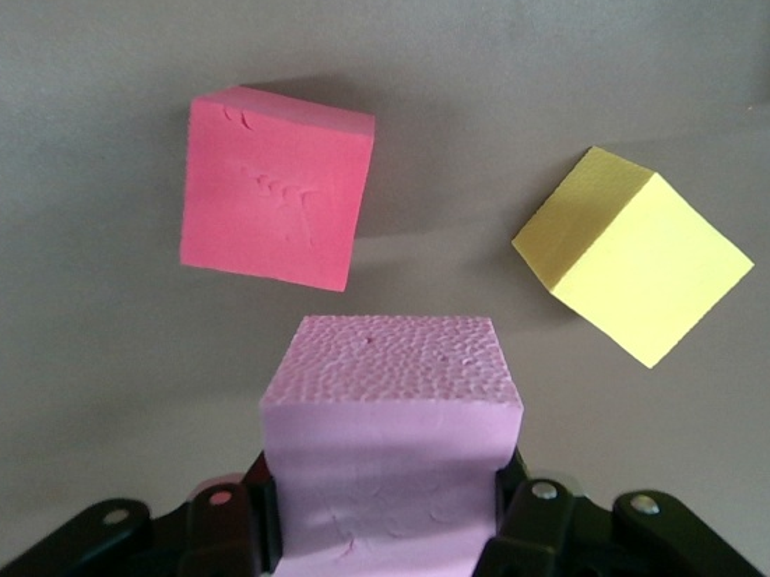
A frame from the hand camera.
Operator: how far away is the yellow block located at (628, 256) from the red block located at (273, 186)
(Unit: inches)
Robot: Approx. 5.4 in.
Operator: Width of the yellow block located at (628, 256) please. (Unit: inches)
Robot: Approx. 2.3 in.
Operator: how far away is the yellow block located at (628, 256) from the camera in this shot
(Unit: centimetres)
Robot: Approx. 21.1 cm.
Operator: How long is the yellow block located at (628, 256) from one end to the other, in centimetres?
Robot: Approx. 8.4 cm.
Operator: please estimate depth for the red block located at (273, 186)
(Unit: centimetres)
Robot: Approx. 19.1 cm.
